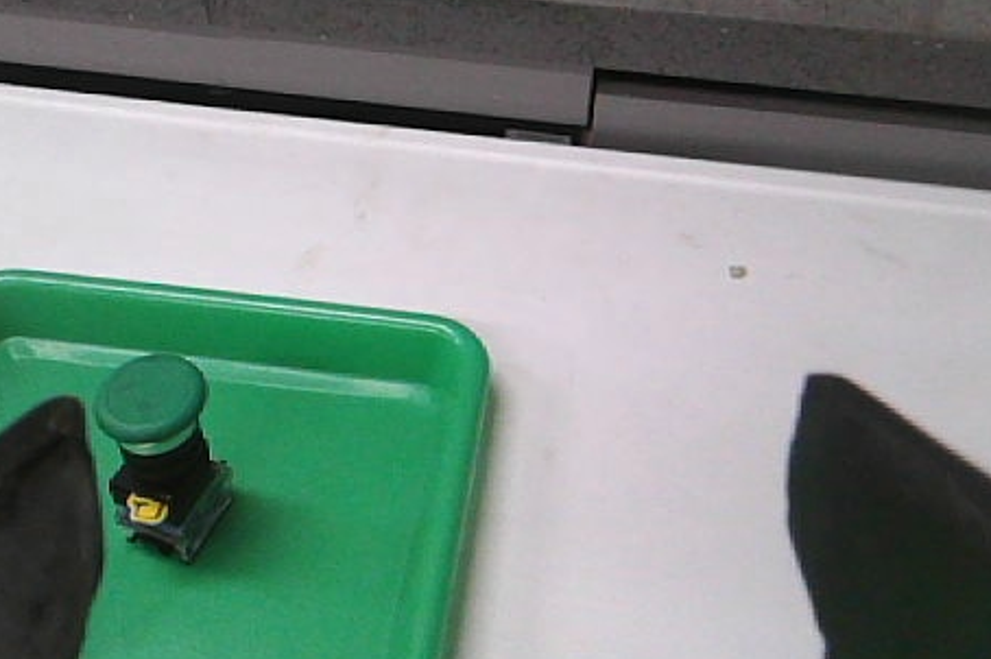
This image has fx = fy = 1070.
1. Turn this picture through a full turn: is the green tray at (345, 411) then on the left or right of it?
left
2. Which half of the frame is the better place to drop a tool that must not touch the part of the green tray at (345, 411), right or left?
right
